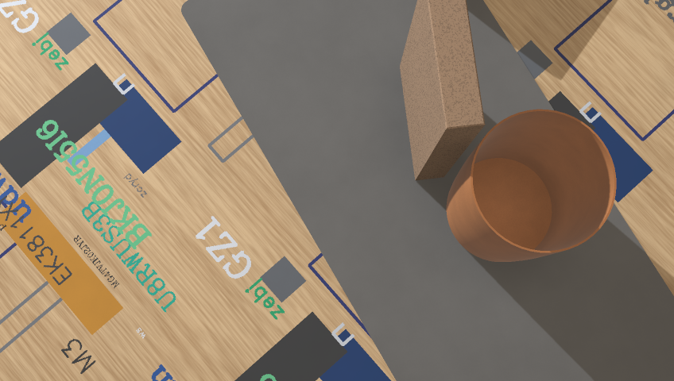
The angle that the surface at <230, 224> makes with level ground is 0°.
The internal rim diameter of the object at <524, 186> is 0.087 meters.
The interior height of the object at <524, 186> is 0.132 meters.
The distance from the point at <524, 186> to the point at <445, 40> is 0.200 meters.
